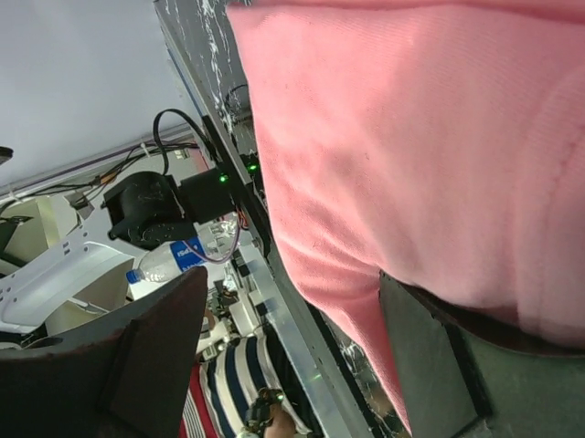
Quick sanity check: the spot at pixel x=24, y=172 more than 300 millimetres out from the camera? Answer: Yes
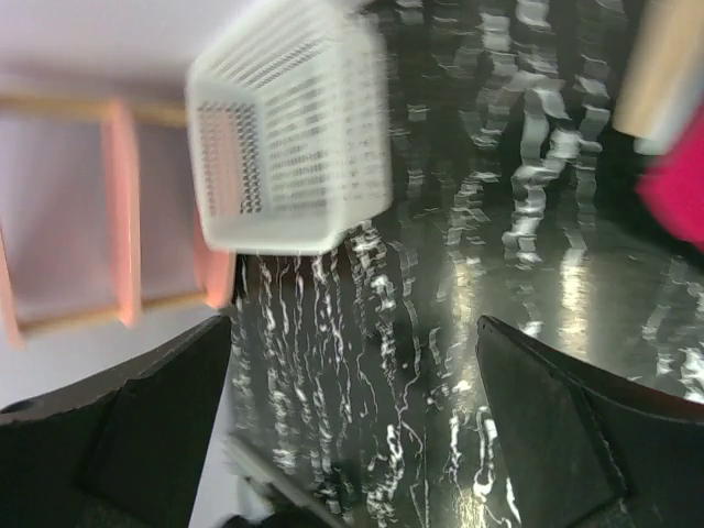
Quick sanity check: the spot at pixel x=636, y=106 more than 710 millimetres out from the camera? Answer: No
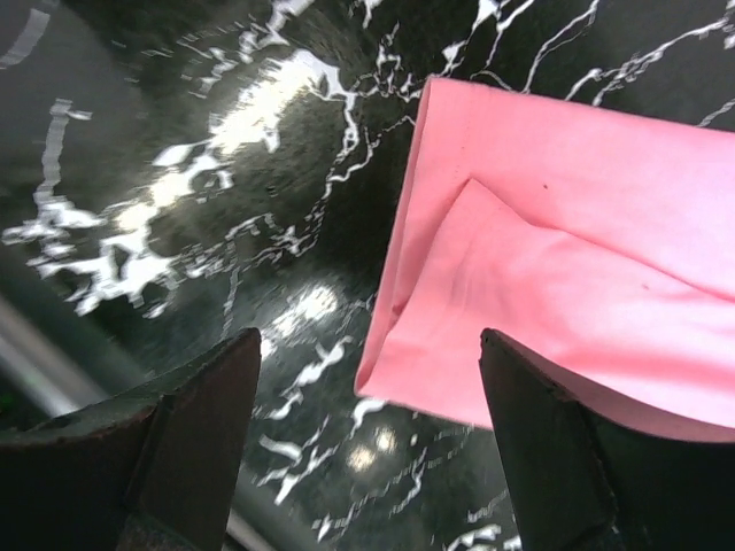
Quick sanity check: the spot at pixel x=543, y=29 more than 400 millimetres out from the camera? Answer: No
